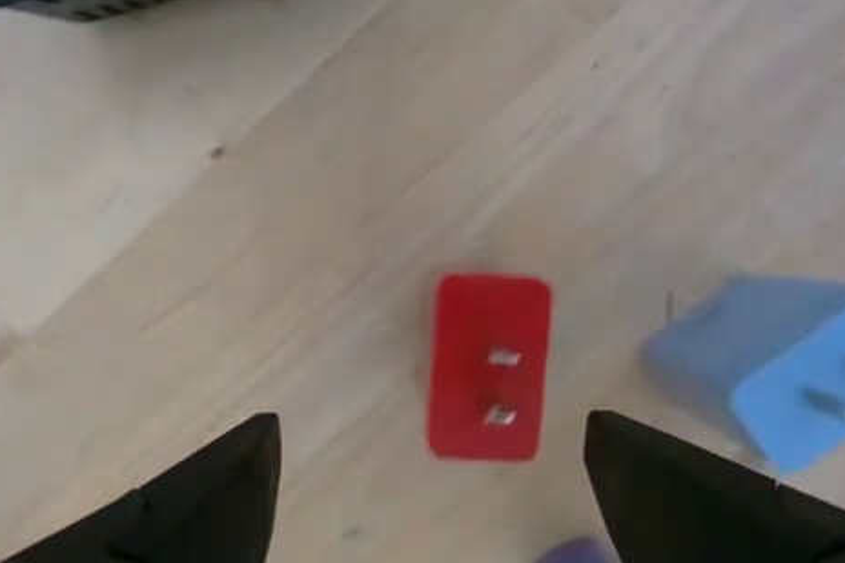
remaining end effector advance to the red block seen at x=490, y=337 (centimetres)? 3.1cm in the pointing direction.
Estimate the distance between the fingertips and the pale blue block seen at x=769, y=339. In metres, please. About 0.097m from the pale blue block seen at x=769, y=339.
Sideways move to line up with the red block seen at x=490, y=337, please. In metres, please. Should be 0.016m to the right.
